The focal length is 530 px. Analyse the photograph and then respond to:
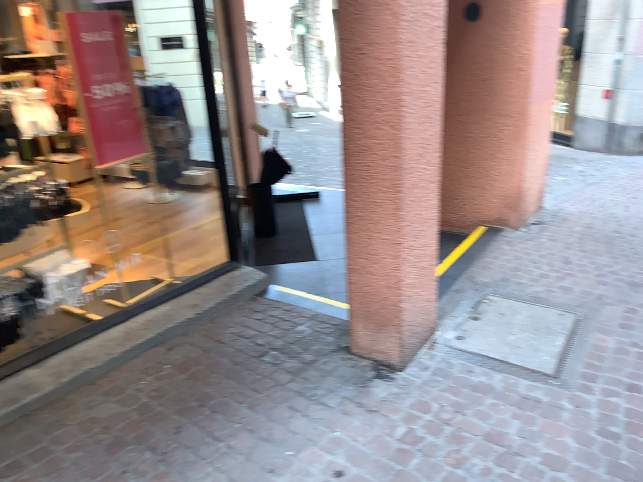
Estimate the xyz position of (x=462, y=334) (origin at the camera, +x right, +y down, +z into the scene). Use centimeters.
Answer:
(83, 53, 304)

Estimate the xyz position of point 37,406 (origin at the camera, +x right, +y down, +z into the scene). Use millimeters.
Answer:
(-1211, 720, 2316)

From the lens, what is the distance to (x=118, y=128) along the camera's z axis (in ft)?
9.85

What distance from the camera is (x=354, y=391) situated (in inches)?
98.2

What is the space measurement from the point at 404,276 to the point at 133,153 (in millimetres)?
1753

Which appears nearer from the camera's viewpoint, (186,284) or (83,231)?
(186,284)

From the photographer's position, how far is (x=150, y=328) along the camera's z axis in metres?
2.88

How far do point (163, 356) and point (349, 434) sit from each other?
43.7 inches

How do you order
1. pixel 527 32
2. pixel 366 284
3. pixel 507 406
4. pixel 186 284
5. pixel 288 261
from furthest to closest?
pixel 288 261
pixel 527 32
pixel 186 284
pixel 366 284
pixel 507 406

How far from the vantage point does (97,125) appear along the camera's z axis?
292 cm

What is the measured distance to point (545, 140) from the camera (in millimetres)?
4566

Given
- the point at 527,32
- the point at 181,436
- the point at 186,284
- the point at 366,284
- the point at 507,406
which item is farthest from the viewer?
the point at 527,32

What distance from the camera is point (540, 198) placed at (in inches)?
188

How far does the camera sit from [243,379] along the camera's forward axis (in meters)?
2.59

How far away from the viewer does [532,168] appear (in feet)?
14.9

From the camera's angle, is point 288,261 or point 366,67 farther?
point 288,261

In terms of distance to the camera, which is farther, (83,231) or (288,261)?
(288,261)

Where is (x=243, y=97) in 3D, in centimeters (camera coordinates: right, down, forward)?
(-45, -90, 334)

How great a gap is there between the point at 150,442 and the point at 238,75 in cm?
216

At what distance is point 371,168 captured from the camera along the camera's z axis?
240 cm

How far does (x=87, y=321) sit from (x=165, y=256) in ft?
6.87

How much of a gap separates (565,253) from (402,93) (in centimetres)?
264

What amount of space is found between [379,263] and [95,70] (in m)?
1.83
